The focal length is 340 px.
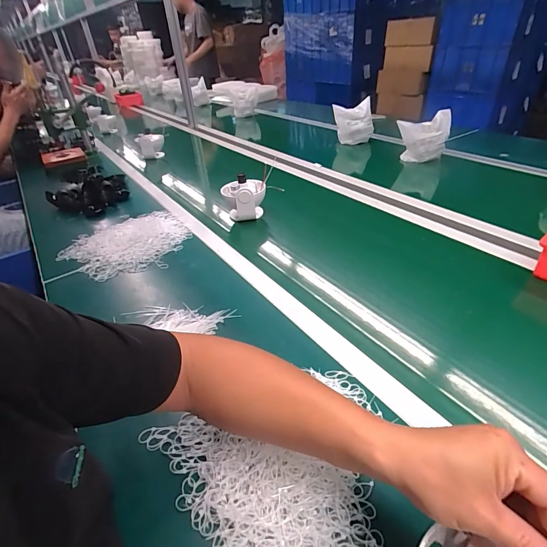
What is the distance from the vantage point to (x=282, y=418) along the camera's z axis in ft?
1.016

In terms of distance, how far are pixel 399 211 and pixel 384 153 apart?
0.591 metres

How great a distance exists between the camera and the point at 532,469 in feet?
0.752

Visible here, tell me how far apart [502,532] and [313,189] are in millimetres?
957

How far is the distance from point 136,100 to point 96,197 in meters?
1.781

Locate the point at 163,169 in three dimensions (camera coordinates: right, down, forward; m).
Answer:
(-0.476, -0.450, 1.478)

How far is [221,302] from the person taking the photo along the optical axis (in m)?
0.633

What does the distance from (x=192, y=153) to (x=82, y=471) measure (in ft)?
4.087

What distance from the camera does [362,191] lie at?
104.7 centimetres

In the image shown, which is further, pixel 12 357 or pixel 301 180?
pixel 301 180

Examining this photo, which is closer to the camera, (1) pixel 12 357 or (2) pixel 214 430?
(1) pixel 12 357

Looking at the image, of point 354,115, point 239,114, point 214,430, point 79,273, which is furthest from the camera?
point 239,114

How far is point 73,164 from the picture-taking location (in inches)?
52.12

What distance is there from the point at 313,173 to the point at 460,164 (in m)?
0.498

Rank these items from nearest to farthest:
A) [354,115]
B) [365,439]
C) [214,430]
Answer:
[365,439] → [214,430] → [354,115]

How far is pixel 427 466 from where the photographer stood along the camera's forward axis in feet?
0.809

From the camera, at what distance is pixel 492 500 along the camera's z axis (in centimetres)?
22.9

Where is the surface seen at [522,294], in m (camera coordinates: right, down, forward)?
(0.475, 0.039, 0.650)

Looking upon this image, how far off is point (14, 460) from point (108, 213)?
2.913 ft

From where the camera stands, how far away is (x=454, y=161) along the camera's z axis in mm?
1180

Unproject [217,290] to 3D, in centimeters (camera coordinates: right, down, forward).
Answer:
(-11.1, 3.4, 67.1)

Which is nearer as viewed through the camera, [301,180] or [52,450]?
[52,450]

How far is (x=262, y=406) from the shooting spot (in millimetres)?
319
